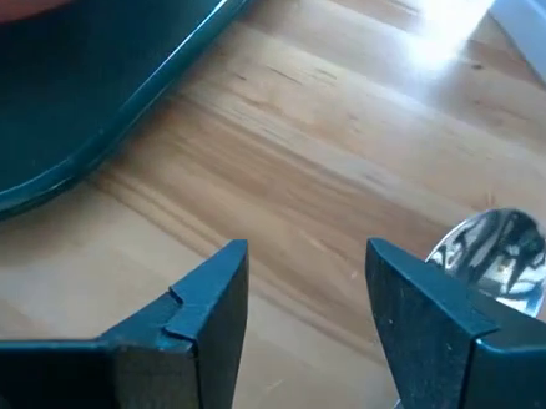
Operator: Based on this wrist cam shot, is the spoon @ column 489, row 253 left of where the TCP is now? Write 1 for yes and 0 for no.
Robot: 0
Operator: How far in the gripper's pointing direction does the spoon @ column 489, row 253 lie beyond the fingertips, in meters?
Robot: around 0.034 m
